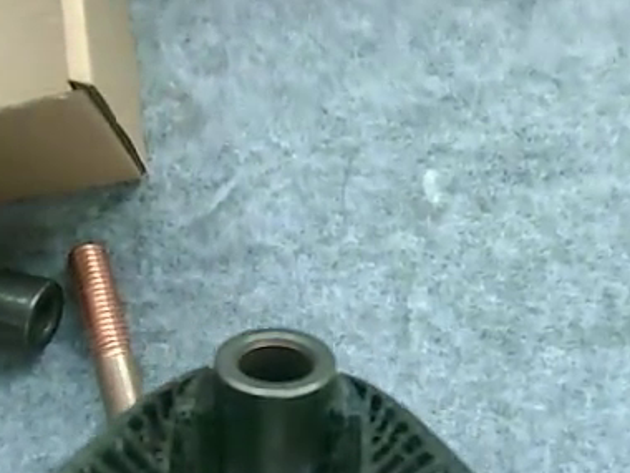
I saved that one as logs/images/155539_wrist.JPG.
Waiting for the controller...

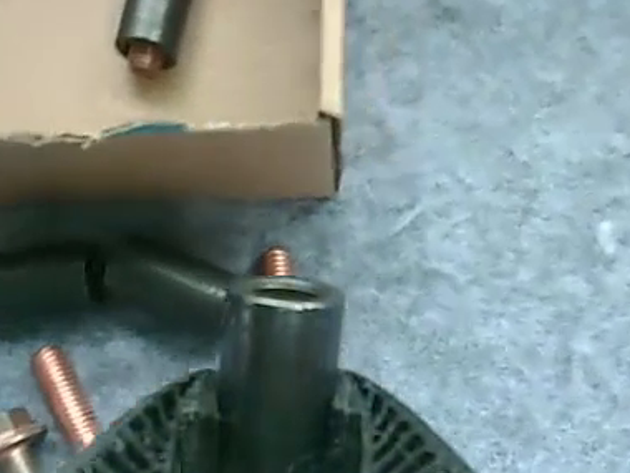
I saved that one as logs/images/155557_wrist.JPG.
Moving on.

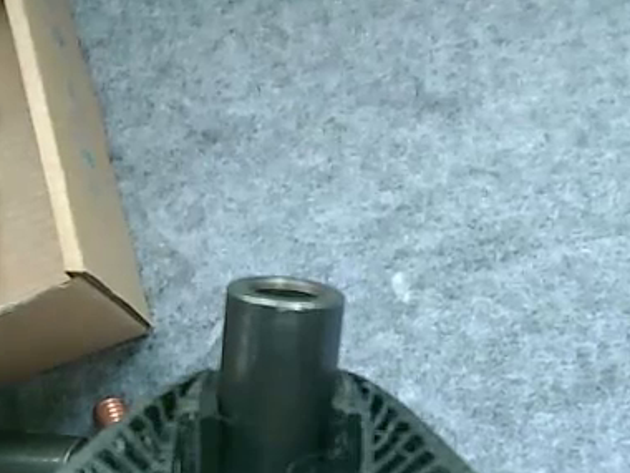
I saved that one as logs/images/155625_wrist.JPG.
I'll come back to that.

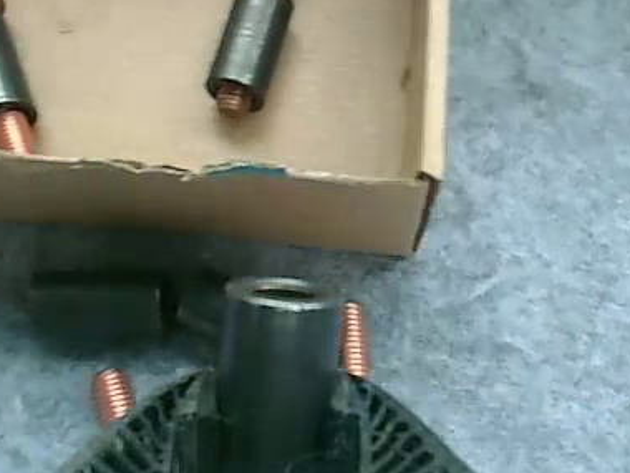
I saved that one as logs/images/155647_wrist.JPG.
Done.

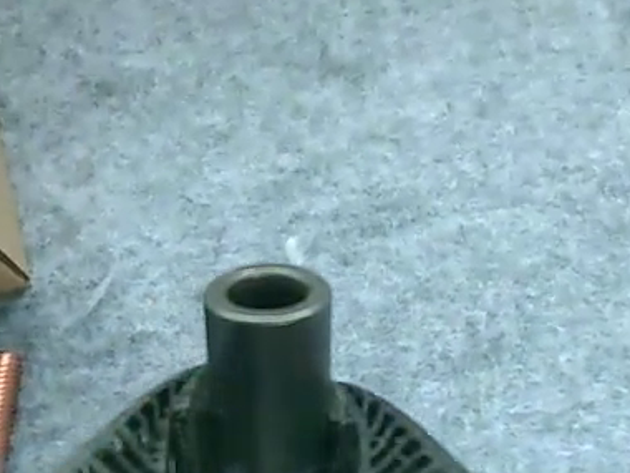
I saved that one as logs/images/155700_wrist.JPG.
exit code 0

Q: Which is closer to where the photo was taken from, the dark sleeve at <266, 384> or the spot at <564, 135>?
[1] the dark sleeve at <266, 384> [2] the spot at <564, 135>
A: 1
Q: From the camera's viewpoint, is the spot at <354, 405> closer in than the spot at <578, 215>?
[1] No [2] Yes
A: 2
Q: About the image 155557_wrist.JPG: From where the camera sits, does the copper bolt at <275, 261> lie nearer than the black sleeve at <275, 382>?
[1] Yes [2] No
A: 2
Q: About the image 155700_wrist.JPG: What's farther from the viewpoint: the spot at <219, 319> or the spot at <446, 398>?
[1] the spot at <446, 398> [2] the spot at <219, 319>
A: 1
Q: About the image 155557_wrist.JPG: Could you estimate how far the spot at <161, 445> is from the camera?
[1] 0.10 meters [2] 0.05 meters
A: 1
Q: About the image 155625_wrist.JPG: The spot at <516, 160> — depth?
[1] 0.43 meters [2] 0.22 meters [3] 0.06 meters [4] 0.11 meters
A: 2
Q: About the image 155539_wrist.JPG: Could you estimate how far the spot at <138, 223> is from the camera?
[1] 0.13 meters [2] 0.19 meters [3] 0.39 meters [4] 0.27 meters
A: 2
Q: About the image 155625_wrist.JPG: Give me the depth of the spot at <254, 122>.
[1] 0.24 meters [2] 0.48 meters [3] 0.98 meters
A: 1
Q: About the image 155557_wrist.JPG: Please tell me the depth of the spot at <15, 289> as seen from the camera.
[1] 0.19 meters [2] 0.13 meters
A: 1
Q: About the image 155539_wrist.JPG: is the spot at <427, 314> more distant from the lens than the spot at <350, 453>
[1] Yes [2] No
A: 1
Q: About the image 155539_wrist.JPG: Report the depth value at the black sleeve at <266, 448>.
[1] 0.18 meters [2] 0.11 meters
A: 2
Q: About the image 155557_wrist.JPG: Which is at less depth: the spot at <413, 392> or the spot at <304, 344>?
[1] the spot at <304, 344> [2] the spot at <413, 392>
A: 1
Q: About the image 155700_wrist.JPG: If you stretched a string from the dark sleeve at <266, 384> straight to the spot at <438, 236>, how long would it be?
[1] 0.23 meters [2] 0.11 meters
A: 2
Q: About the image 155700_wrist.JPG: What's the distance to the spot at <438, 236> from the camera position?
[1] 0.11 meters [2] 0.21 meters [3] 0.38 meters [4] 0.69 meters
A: 2
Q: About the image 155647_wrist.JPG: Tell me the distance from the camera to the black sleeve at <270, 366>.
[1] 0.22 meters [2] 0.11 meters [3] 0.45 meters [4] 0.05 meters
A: 2
